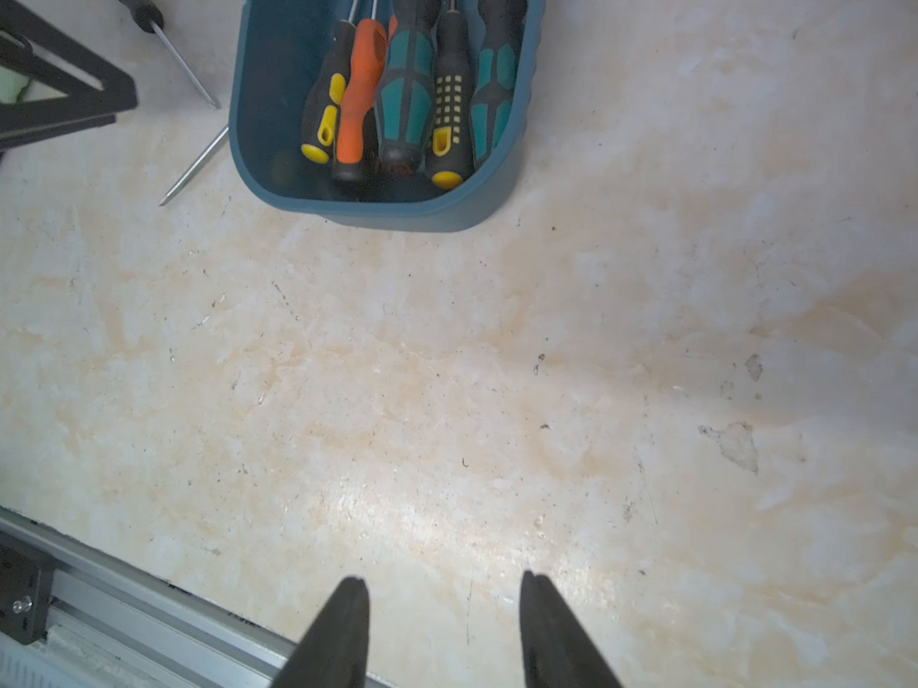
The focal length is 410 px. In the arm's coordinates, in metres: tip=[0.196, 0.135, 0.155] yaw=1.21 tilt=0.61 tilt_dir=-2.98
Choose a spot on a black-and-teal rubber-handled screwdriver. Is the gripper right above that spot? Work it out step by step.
Black-and-teal rubber-handled screwdriver: pixel (406, 82)
Where the gripper would land: (533, 458)
Gap right in the image ~ -0.054 m
Gap up in the image ~ 0.180 m
Image right, in the arm's axes = (cos(yaw), sin(yaw)) = (cos(1.21), sin(1.21)) = (0.353, 0.936)
Image up, in the arm's axes = (-sin(yaw), cos(yaw)) = (-0.936, 0.353)
Move = gap right * image right + gap up * image up = -0.054 * (0.353, 0.936) + 0.180 * (-0.936, 0.353) = (-0.188, 0.013) m
Target = tip + move = (0.196, 0.135) + (-0.188, 0.013) = (0.008, 0.148) m
Length of the move = sqrt((-0.188)**2 + 0.013**2) = 0.188 m
Lined up (within 0.02 m)? 0.188 >= 0.02, so no
